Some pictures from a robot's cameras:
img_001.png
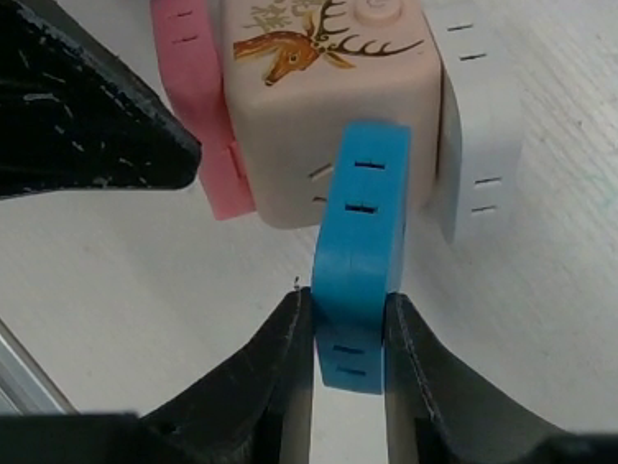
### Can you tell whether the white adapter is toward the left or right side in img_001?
right

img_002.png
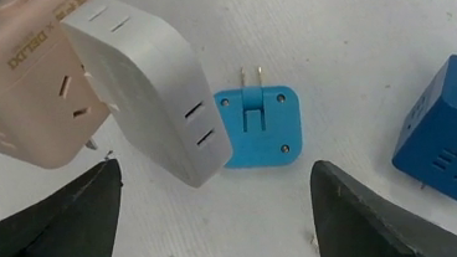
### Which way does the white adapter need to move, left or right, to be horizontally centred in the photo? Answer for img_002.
right

